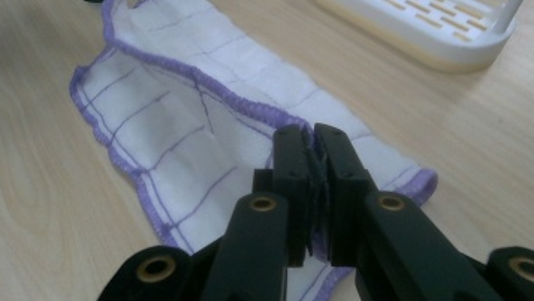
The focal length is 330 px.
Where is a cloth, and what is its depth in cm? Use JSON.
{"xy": [183, 107], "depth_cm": 21.7}
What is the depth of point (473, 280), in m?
0.05
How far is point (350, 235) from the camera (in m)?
0.08
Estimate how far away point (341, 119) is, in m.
0.21
